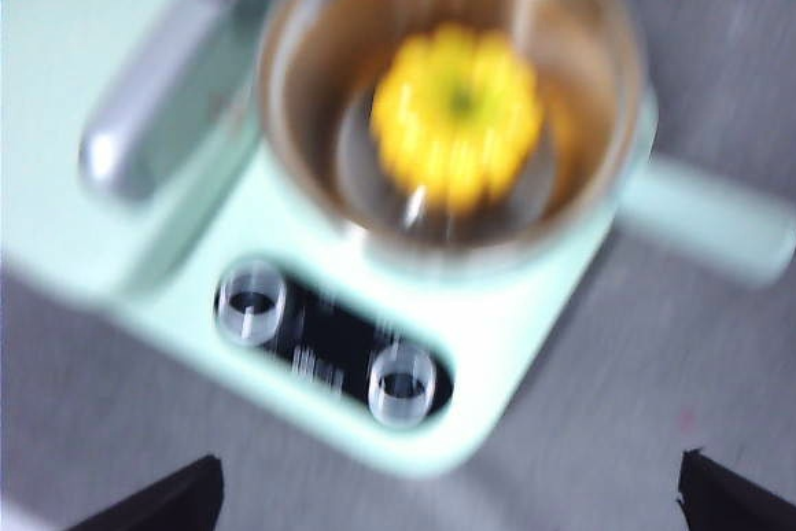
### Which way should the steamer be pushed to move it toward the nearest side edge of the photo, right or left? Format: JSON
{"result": "right"}

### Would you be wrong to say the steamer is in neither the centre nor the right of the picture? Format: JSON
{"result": "yes"}

